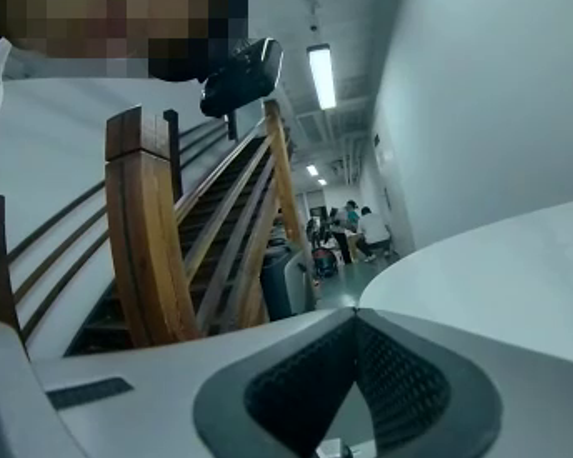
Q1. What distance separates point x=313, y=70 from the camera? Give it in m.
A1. 2.088 m, roughly.

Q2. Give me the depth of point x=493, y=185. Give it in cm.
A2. Around 81.8 cm.

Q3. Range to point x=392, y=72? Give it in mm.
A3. About 1776 mm.

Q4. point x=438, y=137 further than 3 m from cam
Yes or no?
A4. No

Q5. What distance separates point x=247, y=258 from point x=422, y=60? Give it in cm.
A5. Around 169.6 cm.

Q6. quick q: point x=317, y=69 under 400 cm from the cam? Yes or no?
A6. Yes

